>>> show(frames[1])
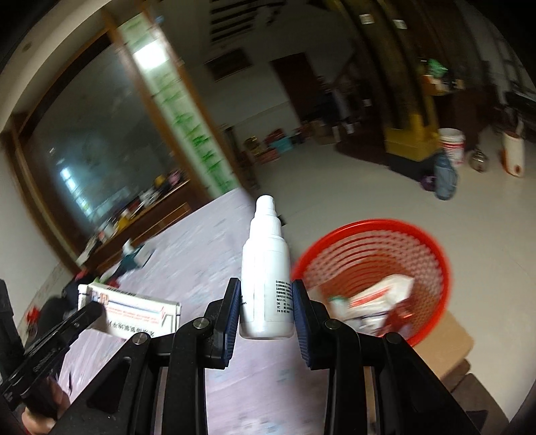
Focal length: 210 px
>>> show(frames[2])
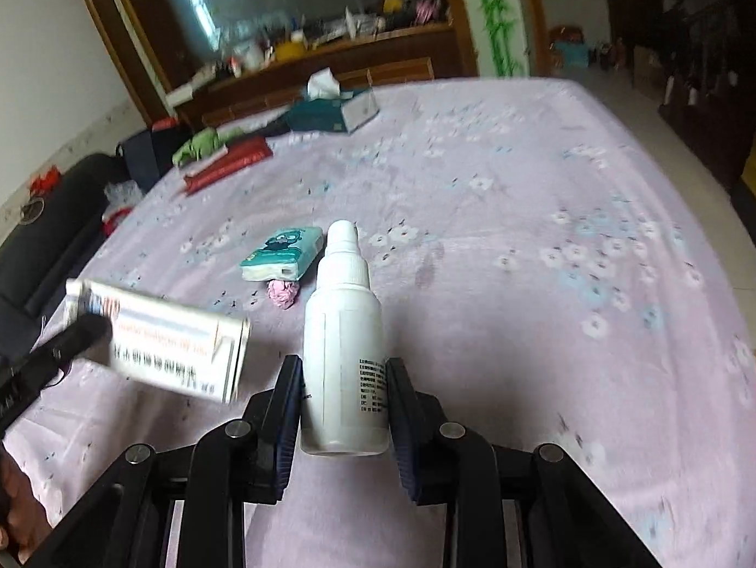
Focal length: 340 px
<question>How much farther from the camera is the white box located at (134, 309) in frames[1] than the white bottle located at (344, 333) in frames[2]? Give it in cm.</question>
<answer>6.2</answer>
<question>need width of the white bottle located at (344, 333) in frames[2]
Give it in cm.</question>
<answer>2.9</answer>
